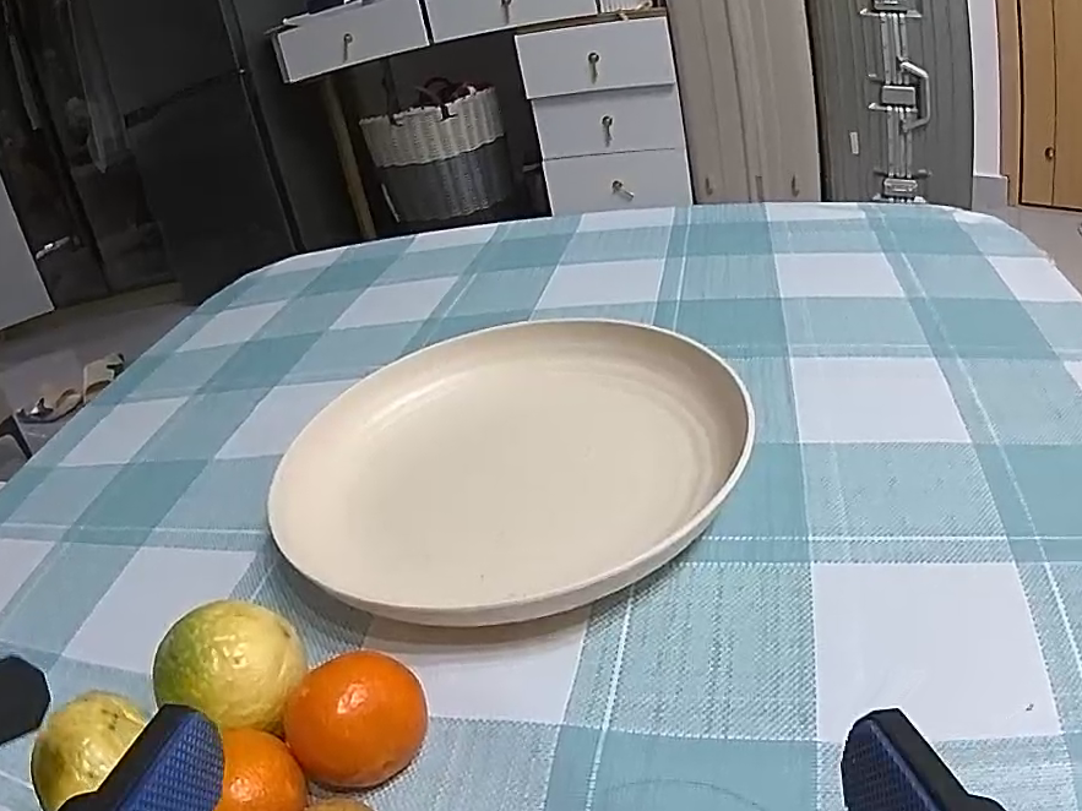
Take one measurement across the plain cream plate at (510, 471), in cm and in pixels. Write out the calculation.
Real size ≈ 21.0 cm
Edge pixels: (274, 545), (752, 404)
Apparent size = √((752 − 274)² + (545 − 404)²) = 498 px
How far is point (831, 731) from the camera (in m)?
0.214
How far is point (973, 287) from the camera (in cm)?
43.1
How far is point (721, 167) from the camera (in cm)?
166.8
